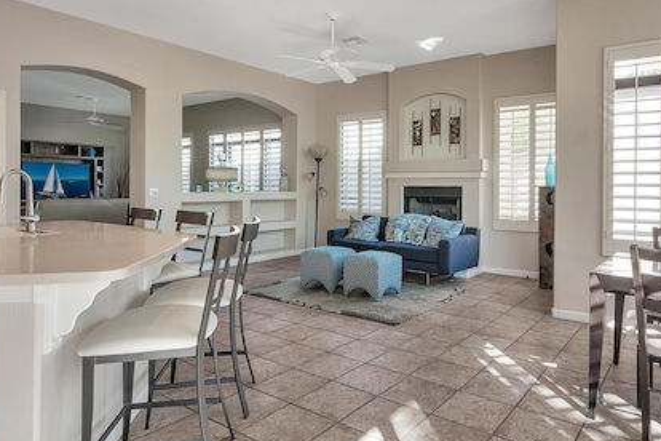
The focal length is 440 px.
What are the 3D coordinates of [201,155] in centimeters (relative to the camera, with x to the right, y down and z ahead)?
(-289, -154, 1063)

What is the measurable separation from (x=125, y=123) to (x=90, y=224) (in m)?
9.00

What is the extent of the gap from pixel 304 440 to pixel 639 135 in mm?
3492

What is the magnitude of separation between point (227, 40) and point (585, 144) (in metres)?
4.57

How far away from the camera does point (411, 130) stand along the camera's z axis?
6.90 metres

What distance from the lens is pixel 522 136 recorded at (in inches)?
227

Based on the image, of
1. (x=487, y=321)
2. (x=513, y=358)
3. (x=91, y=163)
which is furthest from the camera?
(x=91, y=163)

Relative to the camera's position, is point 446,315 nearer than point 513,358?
No

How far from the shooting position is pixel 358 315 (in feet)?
14.2

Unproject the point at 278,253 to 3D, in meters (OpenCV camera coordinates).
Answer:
(-0.84, 0.53, 7.88)

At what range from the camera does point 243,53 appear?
6.46 metres

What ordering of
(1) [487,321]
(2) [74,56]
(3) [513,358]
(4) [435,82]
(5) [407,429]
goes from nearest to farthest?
(5) [407,429] → (3) [513,358] → (1) [487,321] → (2) [74,56] → (4) [435,82]

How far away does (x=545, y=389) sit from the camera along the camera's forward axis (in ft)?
8.85

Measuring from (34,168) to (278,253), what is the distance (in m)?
6.26

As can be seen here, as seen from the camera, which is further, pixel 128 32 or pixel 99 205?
pixel 99 205

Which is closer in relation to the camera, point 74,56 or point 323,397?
point 323,397

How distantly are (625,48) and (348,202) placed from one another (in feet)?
16.5

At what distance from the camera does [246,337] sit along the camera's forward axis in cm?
388

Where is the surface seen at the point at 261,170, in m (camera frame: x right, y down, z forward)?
(-1.35, -1.05, 9.16)

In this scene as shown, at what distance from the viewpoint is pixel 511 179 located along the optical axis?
19.4 ft

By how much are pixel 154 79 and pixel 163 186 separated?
138 centimetres

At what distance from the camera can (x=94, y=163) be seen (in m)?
11.5

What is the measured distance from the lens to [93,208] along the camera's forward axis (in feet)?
23.0
